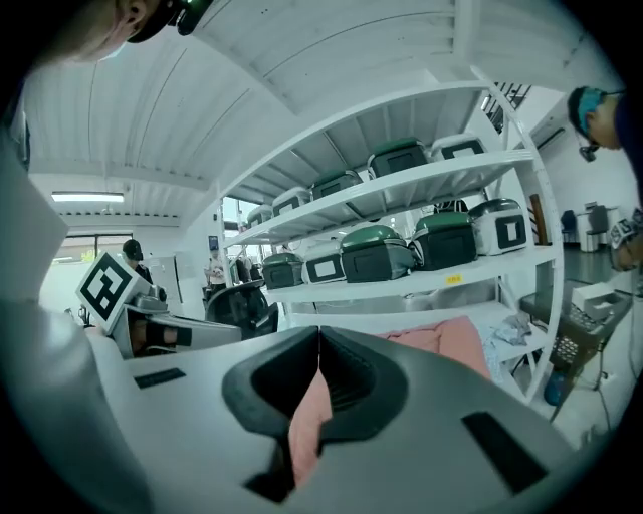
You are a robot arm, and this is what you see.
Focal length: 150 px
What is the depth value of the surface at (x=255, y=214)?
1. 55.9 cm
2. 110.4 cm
2
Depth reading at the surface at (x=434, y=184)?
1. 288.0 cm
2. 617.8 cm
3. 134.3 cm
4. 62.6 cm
4
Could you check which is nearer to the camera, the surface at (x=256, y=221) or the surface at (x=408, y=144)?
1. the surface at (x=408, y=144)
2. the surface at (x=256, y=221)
1
